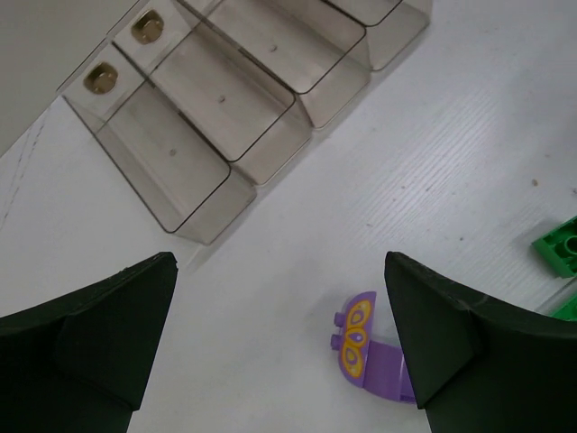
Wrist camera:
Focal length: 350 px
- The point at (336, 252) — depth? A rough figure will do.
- approximately 30 cm
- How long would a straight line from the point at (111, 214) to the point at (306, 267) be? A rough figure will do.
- approximately 23 cm
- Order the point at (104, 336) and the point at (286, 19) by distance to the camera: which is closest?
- the point at (104, 336)
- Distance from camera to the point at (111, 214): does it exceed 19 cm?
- yes
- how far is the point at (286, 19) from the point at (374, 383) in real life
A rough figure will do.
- approximately 37 cm
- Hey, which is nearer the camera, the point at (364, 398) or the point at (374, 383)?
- the point at (374, 383)
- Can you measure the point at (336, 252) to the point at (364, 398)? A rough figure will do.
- approximately 12 cm
